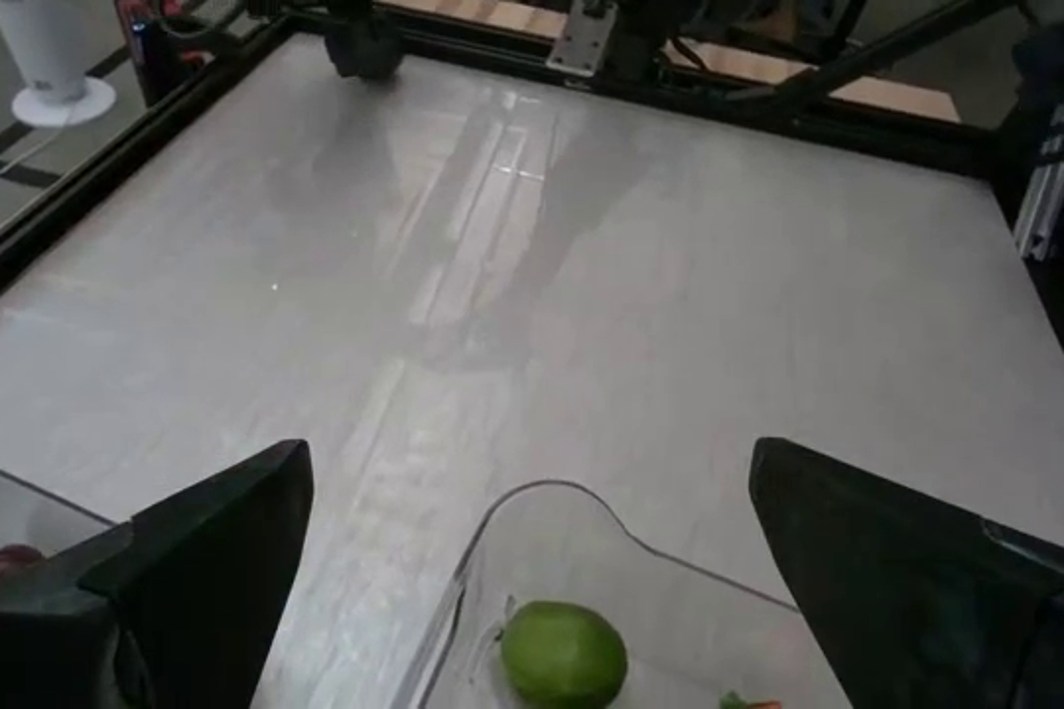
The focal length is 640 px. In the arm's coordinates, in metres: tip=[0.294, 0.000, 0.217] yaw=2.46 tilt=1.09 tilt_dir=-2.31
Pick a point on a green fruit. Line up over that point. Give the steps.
Green fruit: pixel (564, 656)
Spot straight below the gripper: below the picture
Gap right in the picture: about 0.044 m
Gap up in the picture: about 0.025 m
Picture right, in the arm's axes = (cos(yaw), sin(yaw)) = (cos(2.46), sin(2.46)) = (-0.777, 0.630)
Picture up, in the arm's axes = (-sin(yaw), cos(yaw)) = (-0.630, -0.777)
Move = gap right * picture right + gap up * picture up = 0.044 * (-0.777, 0.630) + 0.025 * (-0.630, -0.777) = (-0.050, 0.008) m
Target = tip + move = (0.294, 0.000) + (-0.050, 0.008) = (0.244, 0.008) m
Distance to move = sqrt((-0.050)^2 + 0.008^2) = 0.051 m
Lined up before moving (within 0.02 m)? 0.051 >= 0.02, so no
